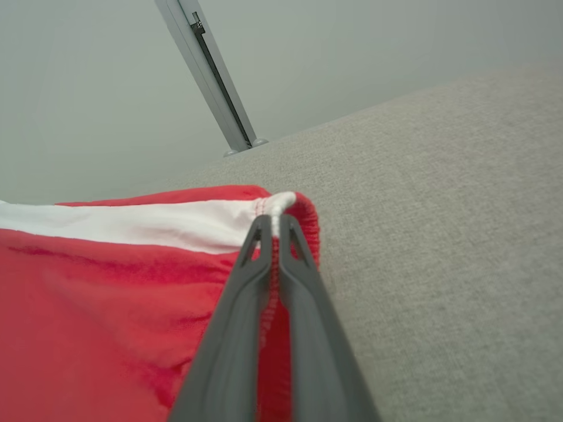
How much deeper does the spot at (253, 152) sit in the image than the spot at (543, 159)?
[A] 7.0 cm
[B] 10.2 cm
[C] 4.8 cm
[D] 14.9 cm
[D] 14.9 cm
Range to the spot at (548, 50)?
[A] 50.4 cm
[B] 92.0 cm
[A] 50.4 cm
I need to know which is nearer the camera, the spot at (233, 57) or the spot at (346, 300).
[A] the spot at (346, 300)
[B] the spot at (233, 57)
[A] the spot at (346, 300)
The spot at (153, 171) is how far from the camera?
[A] 65.4 cm
[B] 35.8 cm
[A] 65.4 cm
What's the camera depth reading for the spot at (108, 132)?
[A] 96.3 cm
[B] 156.2 cm
[C] 59.4 cm
[D] 36.6 cm
[C] 59.4 cm
Report the point-to-point distance between the spot at (253, 152) and the spot at (543, 159).
[A] 106.9 cm
[B] 51.1 cm
[C] 24.5 cm
[C] 24.5 cm
